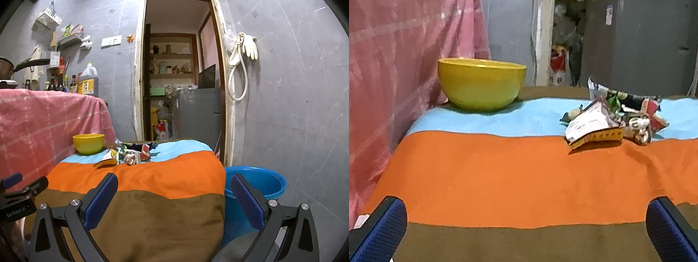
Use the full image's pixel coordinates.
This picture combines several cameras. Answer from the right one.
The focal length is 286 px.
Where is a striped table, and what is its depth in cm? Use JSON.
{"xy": [531, 180], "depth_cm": 23.9}
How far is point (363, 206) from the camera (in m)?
0.223
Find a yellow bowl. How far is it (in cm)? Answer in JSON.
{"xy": [481, 85], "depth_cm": 38.2}
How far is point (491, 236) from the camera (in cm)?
17.8
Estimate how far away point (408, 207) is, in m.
0.197
